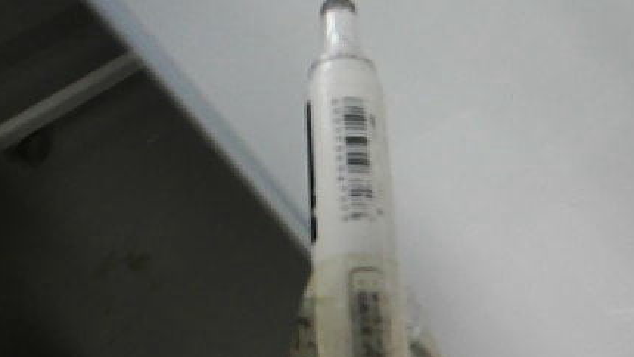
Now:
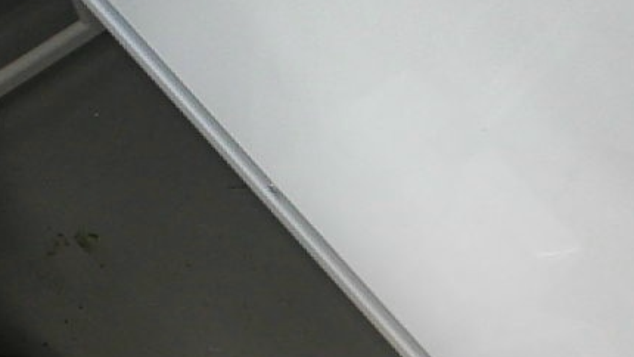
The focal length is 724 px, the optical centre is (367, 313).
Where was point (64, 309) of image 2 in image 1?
[109, 329]
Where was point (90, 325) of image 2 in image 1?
[134, 347]
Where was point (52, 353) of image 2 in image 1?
out of view
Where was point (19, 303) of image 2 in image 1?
[66, 321]
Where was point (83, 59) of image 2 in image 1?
[144, 81]
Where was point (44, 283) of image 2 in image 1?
[92, 303]
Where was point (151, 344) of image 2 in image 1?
out of view
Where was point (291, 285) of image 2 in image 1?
hidden
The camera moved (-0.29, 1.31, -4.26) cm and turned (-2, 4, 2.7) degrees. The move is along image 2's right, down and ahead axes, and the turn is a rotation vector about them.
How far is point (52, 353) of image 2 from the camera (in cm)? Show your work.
In image 1: out of view, so can't triangulate
Depth by eye ~ 109.1 cm
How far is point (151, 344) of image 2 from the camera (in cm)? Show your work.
In image 1: out of view, so can't triangulate
Depth by eye ~ 111.3 cm
